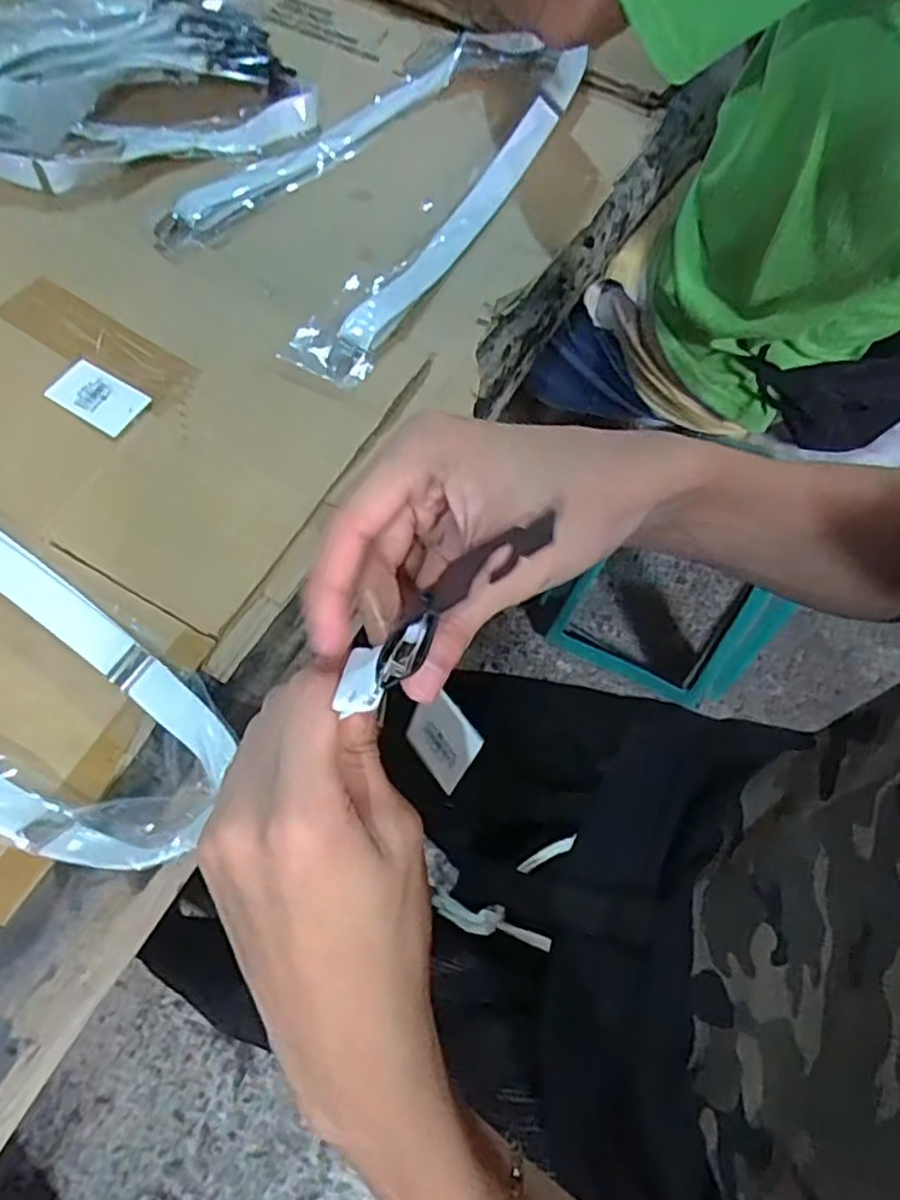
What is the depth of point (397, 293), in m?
0.558
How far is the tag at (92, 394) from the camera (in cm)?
49.8
